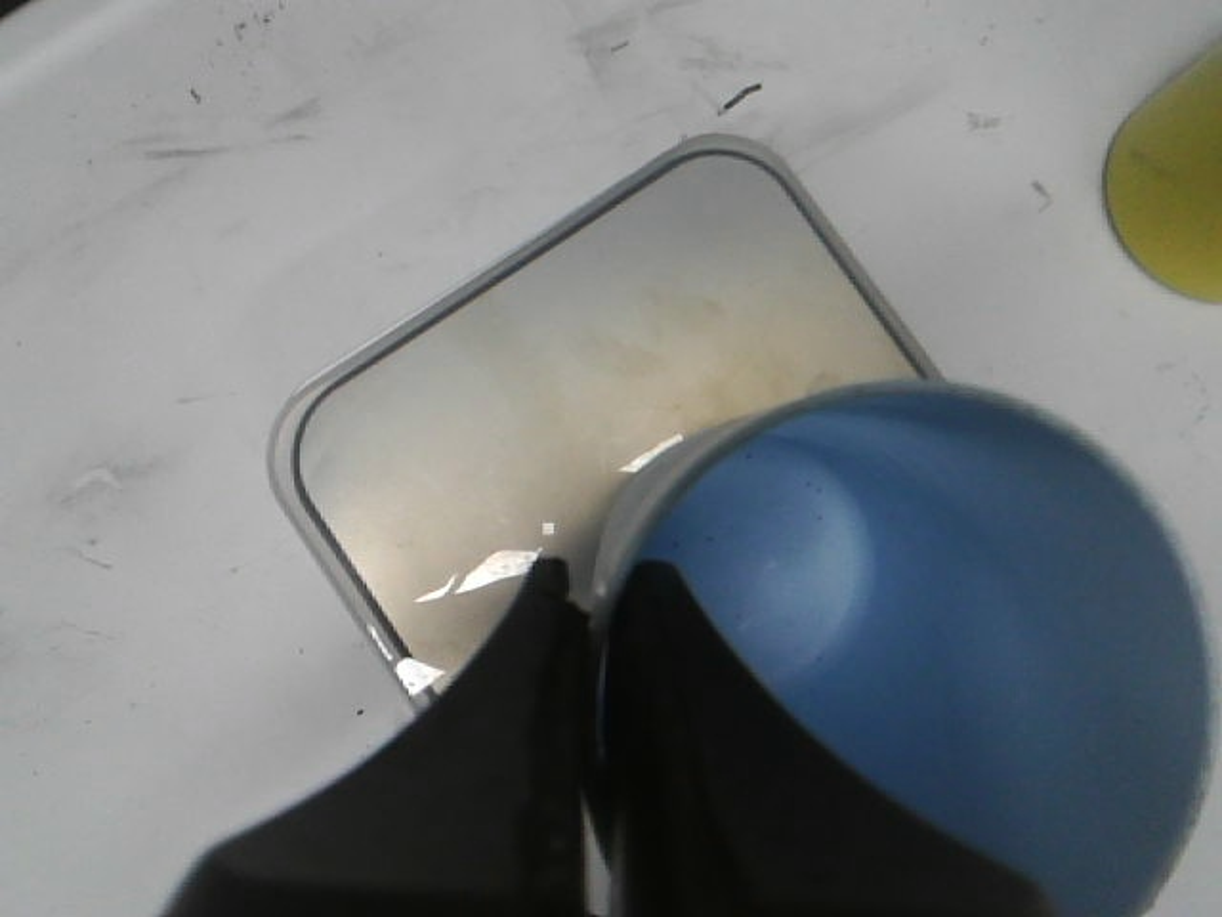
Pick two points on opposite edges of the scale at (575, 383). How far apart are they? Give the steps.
Actual size ≈ 14.1 cm
Edges: (324, 570), (840, 239)
Size in pixels = √((840 - 324)² + (570 - 239)²) = 613 px
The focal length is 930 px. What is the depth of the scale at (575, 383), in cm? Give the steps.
Depth = focal length · actual size / size in pixels = 930 · 14.1 / 613 = 21.4 cm
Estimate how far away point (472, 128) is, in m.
0.260
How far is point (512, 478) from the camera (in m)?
0.211
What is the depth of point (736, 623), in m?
0.181
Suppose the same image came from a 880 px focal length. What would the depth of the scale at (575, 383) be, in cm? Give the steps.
Depth = focal length · actual size / size in pixels = 880 · 14.1 / 613 = 20.2 cm
